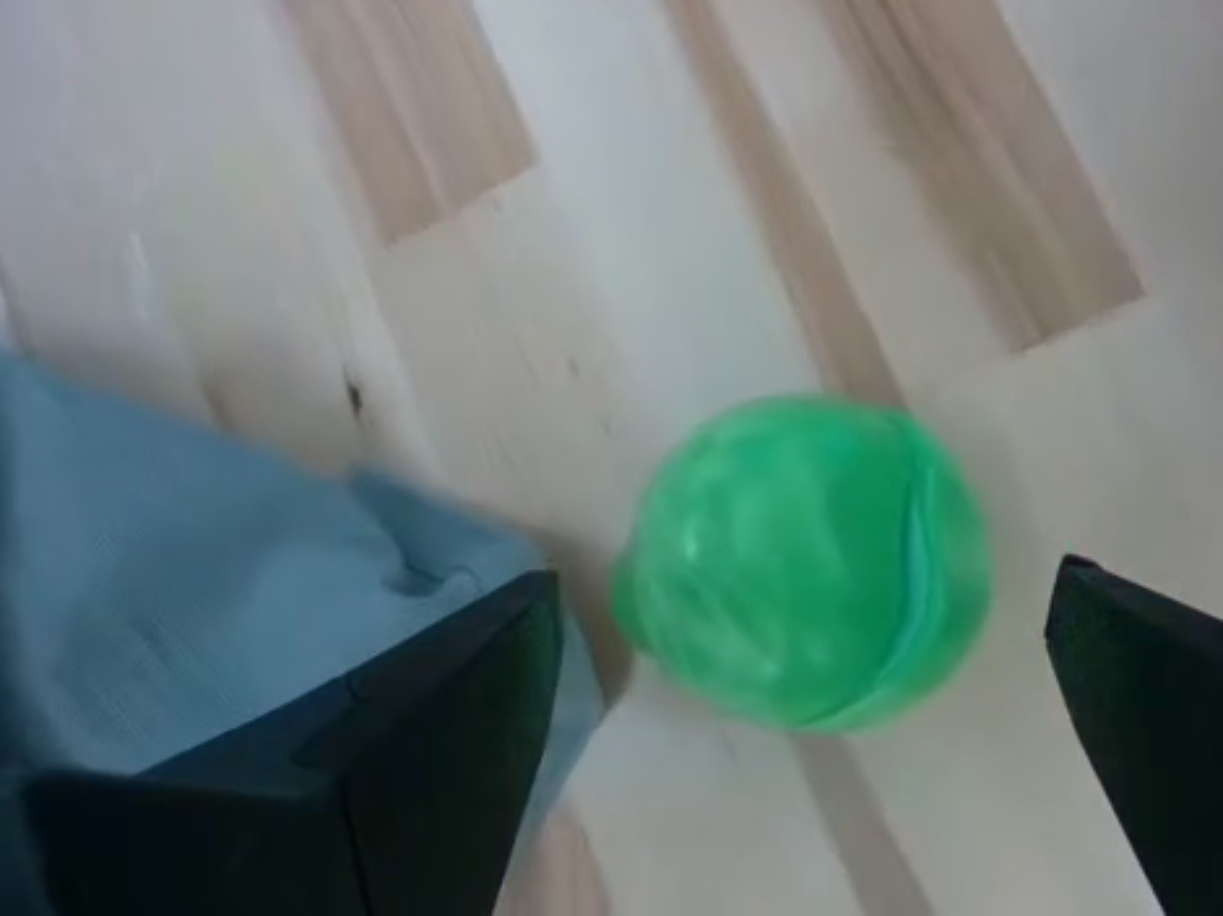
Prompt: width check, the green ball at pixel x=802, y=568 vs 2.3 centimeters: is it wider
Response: Yes.

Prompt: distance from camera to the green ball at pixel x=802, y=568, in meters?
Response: 0.107

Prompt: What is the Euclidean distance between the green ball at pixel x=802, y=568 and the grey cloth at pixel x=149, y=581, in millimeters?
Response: 108

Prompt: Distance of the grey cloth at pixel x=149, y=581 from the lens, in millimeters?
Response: 137

